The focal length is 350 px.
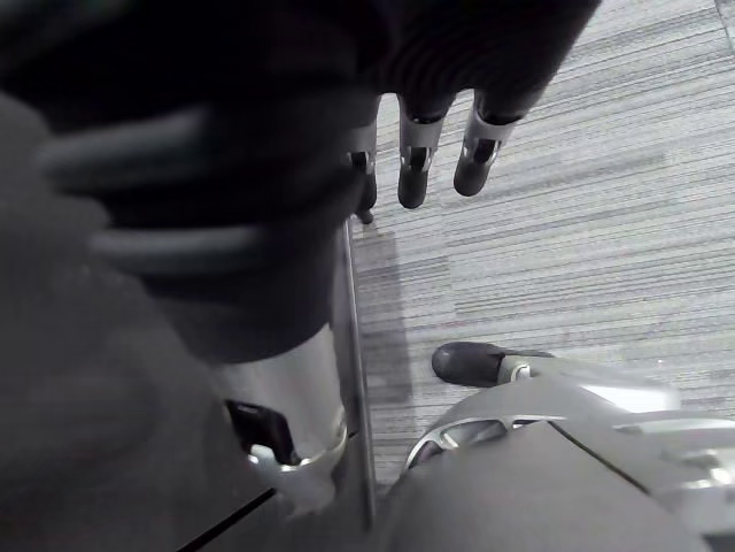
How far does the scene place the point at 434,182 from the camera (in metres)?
0.672

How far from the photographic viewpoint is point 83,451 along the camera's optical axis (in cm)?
10.9

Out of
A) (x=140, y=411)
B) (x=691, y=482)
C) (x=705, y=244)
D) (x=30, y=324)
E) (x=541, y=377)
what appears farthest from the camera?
(x=705, y=244)

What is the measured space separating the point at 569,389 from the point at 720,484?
13.3 centimetres

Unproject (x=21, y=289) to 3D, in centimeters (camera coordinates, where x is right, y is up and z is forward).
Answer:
(-9.9, 0.0, 10.1)

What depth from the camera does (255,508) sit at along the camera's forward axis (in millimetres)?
183

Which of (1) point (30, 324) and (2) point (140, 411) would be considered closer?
(1) point (30, 324)

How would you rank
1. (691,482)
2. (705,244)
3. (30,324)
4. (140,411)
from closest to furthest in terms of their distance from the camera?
1. (691,482)
2. (30,324)
3. (140,411)
4. (705,244)

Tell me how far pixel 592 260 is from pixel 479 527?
61.0 cm

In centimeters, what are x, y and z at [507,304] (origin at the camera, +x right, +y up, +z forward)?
(25.1, -2.6, 58.6)

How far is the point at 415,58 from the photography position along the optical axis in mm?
66

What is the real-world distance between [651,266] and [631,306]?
0.233ft

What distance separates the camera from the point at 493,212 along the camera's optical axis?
624mm

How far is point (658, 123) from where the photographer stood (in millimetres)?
570

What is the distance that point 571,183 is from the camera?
593 millimetres

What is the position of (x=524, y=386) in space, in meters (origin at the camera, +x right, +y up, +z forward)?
(0.104, -0.062, 0.218)

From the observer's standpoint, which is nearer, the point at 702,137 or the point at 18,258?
the point at 18,258

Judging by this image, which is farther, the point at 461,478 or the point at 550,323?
the point at 550,323

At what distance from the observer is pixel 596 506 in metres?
0.061

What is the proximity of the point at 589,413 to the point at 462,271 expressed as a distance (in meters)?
0.480

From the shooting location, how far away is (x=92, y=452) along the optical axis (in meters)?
0.111

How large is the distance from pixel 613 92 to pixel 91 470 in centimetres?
82.7

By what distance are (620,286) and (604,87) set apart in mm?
358
